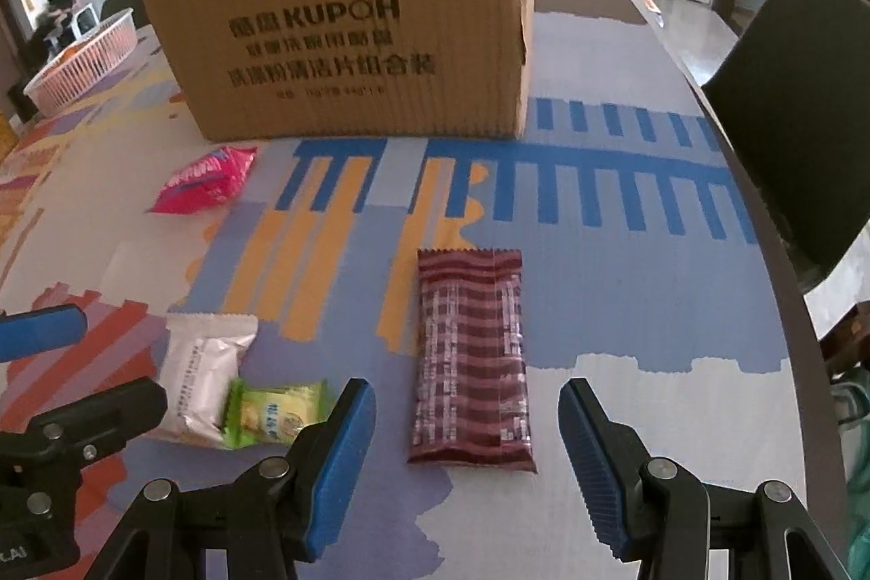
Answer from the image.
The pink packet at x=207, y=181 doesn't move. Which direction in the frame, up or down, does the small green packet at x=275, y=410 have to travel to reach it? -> Up
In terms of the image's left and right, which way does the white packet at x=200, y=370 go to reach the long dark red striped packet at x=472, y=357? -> Right
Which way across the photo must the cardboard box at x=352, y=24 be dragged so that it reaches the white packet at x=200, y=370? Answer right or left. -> Left
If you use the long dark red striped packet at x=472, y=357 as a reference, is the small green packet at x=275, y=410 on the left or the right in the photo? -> Left
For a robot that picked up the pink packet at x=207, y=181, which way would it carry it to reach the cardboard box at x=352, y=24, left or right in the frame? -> Right
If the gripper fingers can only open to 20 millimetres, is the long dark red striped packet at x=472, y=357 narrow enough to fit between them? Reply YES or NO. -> NO
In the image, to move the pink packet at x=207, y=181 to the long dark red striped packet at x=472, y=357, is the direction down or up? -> Down
